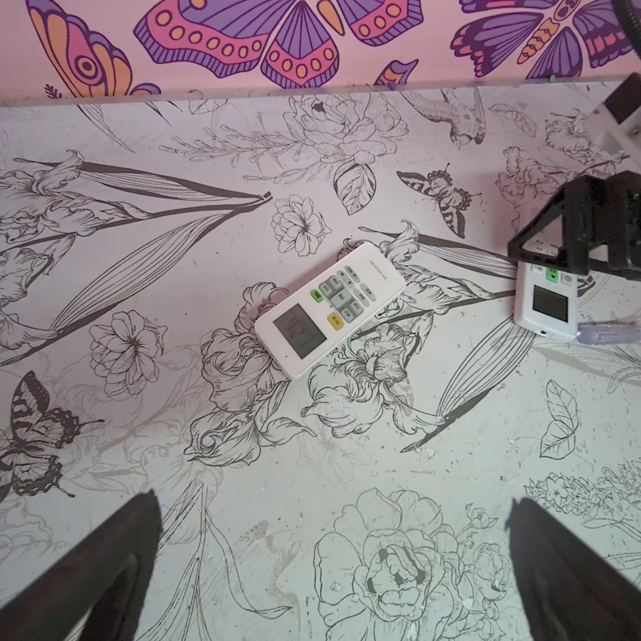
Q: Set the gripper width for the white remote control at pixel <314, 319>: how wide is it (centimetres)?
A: 5.3 cm
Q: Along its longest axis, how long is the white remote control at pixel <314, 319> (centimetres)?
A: 13.1 cm
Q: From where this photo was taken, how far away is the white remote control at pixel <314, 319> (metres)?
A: 0.291 m
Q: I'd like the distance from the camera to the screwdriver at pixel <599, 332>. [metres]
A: 0.335 m
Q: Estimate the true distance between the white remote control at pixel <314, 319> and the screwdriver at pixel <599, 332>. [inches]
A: 10.5 in
